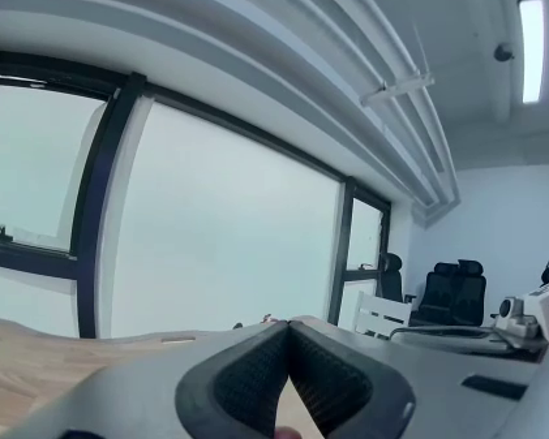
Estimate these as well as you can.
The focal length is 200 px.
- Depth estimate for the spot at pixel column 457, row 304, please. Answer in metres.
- About 1.596m.
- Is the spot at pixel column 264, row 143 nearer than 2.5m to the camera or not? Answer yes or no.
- yes
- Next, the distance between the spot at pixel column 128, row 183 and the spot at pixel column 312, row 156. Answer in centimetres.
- They're about 119.6cm apart.
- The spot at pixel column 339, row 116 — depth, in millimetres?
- Its depth is about 1205mm.
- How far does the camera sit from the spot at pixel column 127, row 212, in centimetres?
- 81.1cm, roughly.
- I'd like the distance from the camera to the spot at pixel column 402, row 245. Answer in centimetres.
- About 198.5cm.
